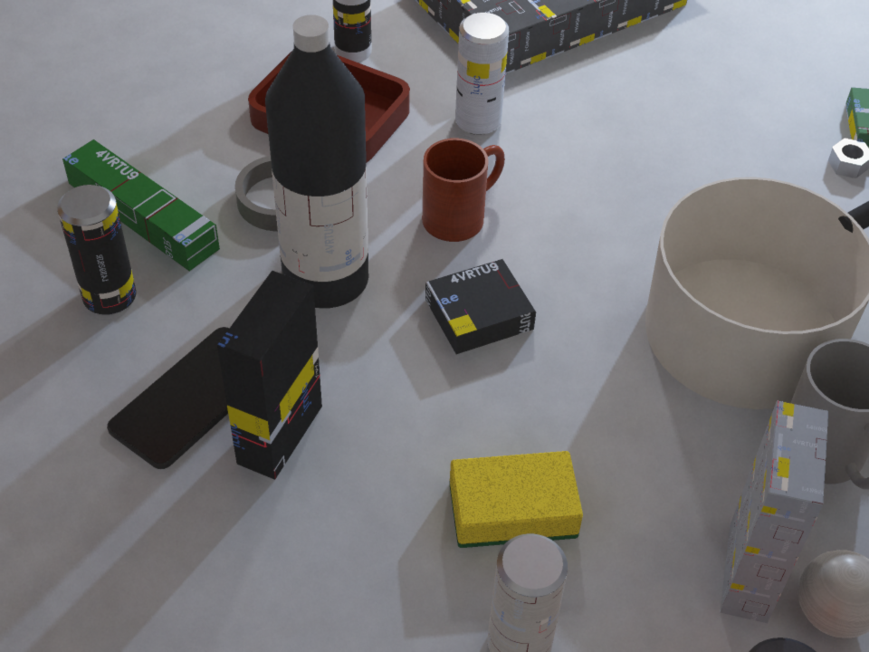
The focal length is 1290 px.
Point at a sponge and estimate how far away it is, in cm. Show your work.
Location: (514, 498)
Opposite edges: (451, 504), (578, 493)
Span in the image = √((578 − 451)² + (504 − 493)²) = 127 px
Physical span ≈ 11.0 cm
Distance from the camera = focal length × physical span ÷ span in the image = 1290 × 11.0 ÷ 127 = 111.7 cm
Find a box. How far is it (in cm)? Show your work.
Location: (480, 306)
Opposite edges: (436, 319), (523, 291)
Span in the image = √((523 − 436)² + (319 − 291)²) = 91 px
Physical span ≈ 9.1 cm
Distance from the camera = focal length × physical span ÷ span in the image = 1290 × 9.1 ÷ 91 = 129.0 cm
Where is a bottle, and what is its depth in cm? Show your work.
Location: (319, 167)
Opposite edges: (272, 163), (366, 159)
Span in the image = √((366 − 272)² + (163 − 159)²) = 94 px
Physical span ≈ 8.5 cm
Distance from the camera = focal length × physical span ÷ span in the image = 1290 × 8.5 ÷ 94 = 116.6 cm
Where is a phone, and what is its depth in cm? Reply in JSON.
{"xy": [175, 407], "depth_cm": 120.0}
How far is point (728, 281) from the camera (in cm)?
132.4
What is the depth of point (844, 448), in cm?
112.9
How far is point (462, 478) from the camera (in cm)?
112.2
